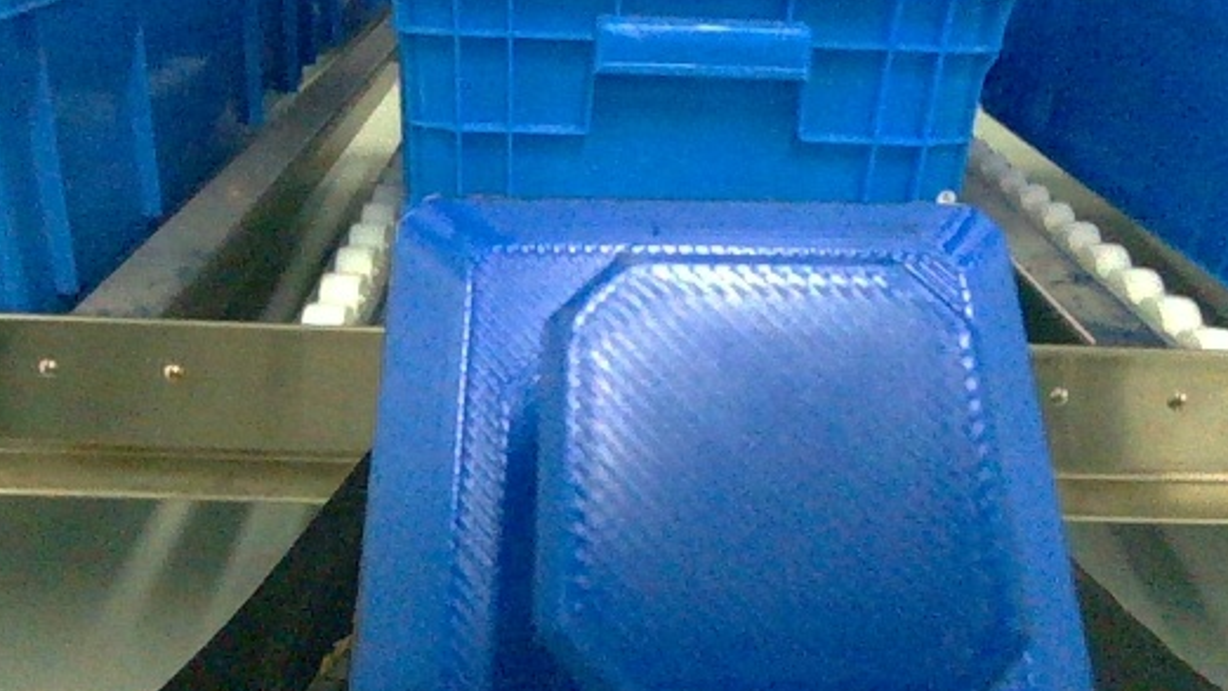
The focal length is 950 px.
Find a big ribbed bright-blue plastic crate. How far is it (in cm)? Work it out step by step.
Pixel: (590, 593)
Opposite edges: (371, 482), (1052, 482)
Apparent size = 1052 - 371 = 681 px
Actual size ~ 4.6 cm
Depth = focal length * actual size / apparent size = 950 * 4.6 / 681 = 6.4 cm
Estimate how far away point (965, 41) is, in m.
0.481
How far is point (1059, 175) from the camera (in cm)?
83.1
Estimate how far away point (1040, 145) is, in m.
0.763
